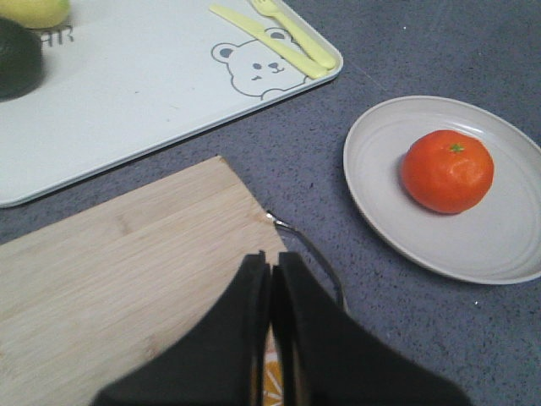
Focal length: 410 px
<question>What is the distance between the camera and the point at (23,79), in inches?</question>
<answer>Roughly 14.6 inches.</answer>
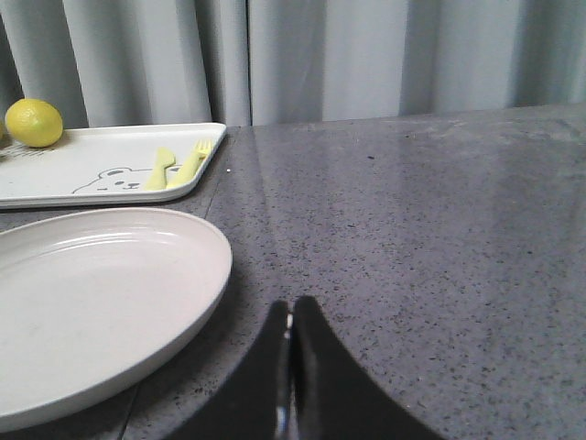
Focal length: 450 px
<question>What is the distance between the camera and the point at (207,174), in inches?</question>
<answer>Roughly 19.6 inches.</answer>
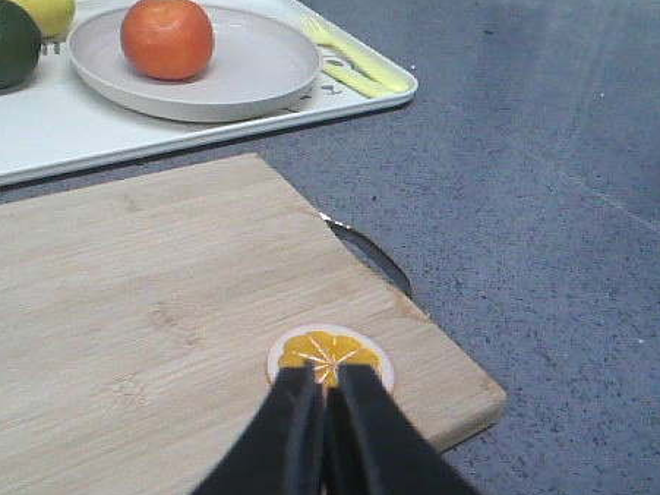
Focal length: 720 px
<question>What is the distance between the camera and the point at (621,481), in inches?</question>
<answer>Roughly 12.7 inches.</answer>
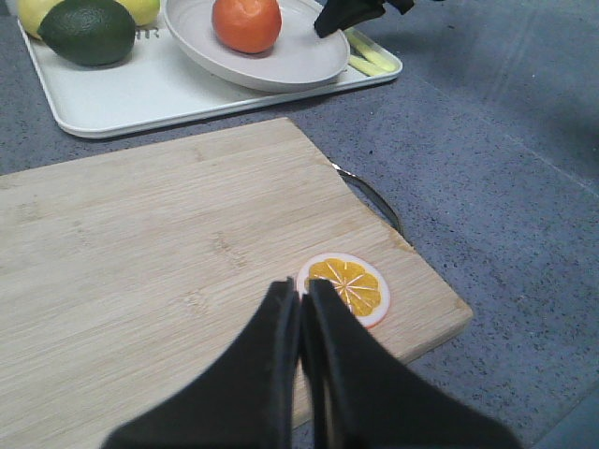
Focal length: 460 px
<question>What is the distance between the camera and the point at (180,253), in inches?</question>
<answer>Roughly 11.6 inches.</answer>
